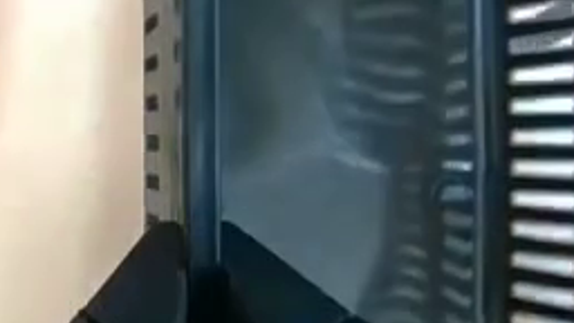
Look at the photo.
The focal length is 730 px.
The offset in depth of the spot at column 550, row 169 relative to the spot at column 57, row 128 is -0.08 meters.
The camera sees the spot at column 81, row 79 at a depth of 0.30 meters.
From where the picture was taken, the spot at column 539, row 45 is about 0.21 meters away.
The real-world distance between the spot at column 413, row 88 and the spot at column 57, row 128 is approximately 0.15 meters.
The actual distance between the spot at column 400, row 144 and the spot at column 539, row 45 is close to 0.05 meters.
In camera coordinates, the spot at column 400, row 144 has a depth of 0.21 meters.
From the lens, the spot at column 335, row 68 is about 0.20 meters away.
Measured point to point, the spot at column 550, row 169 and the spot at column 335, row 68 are 0.06 meters apart.
